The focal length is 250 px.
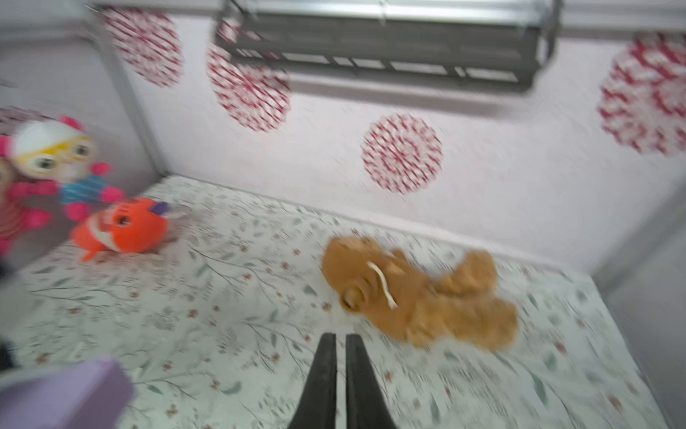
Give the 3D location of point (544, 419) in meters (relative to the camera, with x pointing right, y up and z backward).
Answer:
(0.271, -0.257, -0.335)

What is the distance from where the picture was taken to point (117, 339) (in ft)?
1.308

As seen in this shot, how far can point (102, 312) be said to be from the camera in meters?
0.431

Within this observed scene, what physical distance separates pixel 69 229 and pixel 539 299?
1.027 metres

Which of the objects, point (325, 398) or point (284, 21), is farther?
point (284, 21)

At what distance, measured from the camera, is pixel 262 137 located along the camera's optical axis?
24.17 inches

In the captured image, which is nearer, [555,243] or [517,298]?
[517,298]

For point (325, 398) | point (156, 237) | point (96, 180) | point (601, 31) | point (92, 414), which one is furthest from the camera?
point (96, 180)

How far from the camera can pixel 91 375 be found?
163 mm

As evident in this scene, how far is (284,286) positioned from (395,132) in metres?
0.366

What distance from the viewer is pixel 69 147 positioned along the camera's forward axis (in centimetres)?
50.2

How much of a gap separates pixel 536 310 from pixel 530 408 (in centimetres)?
16.9

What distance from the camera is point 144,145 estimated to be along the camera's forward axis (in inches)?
28.73

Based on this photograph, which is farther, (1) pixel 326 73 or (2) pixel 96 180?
(2) pixel 96 180

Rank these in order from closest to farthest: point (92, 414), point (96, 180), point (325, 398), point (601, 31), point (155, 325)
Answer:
point (325, 398)
point (92, 414)
point (601, 31)
point (155, 325)
point (96, 180)

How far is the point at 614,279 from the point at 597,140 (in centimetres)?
28.4

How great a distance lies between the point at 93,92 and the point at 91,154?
170 mm

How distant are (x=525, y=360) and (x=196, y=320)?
54.5 cm

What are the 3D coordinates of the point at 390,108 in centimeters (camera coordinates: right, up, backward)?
(9.5, 19.6, -48.1)

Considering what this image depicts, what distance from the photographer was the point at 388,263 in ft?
1.419

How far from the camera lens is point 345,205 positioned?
25.67 inches

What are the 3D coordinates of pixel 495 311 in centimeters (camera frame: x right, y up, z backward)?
(19.3, -11.4, -31.1)

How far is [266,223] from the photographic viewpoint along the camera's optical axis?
1.997ft
